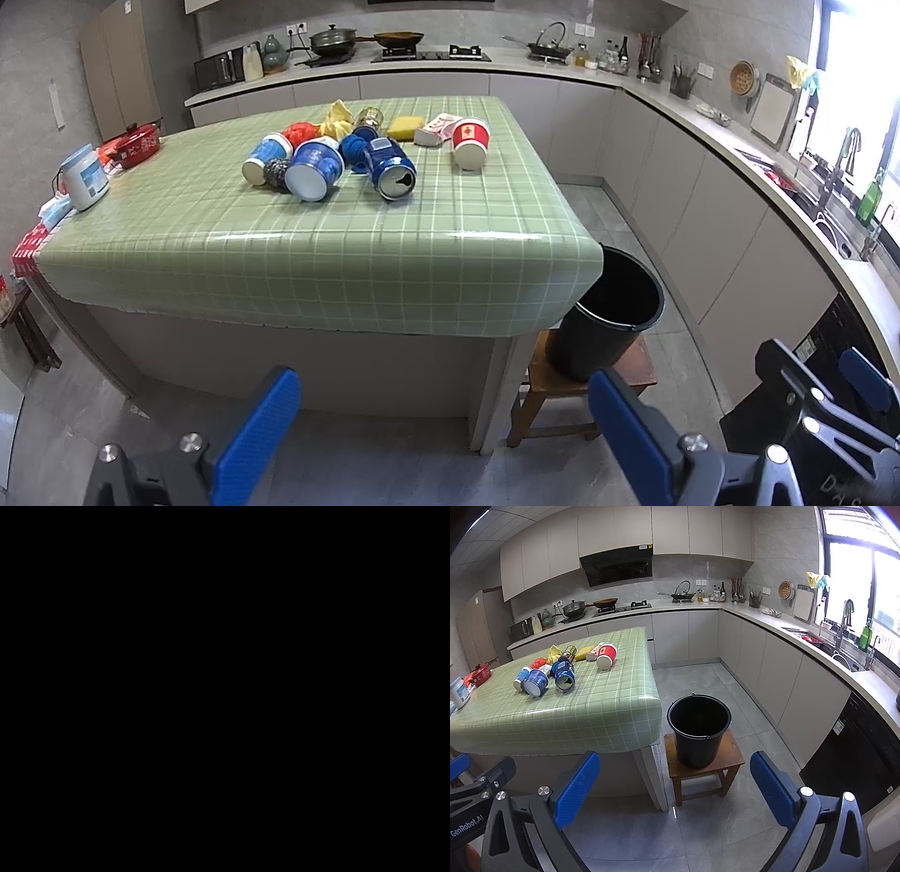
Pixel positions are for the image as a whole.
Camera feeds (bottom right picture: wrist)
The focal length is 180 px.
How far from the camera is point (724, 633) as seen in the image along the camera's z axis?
207.8 centimetres

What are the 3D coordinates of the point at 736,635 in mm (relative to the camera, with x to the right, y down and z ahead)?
(663, -589, 1819)

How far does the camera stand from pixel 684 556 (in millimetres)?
1955

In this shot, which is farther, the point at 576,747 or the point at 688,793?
the point at 688,793

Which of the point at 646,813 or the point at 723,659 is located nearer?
the point at 646,813

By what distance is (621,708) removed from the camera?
15.95 inches

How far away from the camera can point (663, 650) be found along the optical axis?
7.313ft

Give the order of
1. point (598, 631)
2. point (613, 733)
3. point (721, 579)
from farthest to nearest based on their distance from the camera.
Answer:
point (721, 579)
point (598, 631)
point (613, 733)

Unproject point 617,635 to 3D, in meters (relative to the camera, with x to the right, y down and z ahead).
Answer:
(-0.302, -0.286, 0.878)

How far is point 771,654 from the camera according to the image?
1302mm

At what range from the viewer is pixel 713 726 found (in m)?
0.773

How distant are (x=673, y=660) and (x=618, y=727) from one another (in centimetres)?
198.3

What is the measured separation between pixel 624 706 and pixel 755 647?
1.472 metres

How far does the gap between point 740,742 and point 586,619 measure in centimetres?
212.8

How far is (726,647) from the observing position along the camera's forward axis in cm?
211.4

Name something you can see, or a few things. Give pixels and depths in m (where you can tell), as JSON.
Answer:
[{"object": "can", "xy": [564, 675], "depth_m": 0.433}, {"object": "sink", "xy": [845, 654]}, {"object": "black bucket", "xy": [698, 730], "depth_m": 0.830}, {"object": "small wooden stool", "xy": [704, 766], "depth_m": 0.703}]

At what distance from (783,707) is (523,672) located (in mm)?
1635

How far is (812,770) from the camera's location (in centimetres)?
87.7
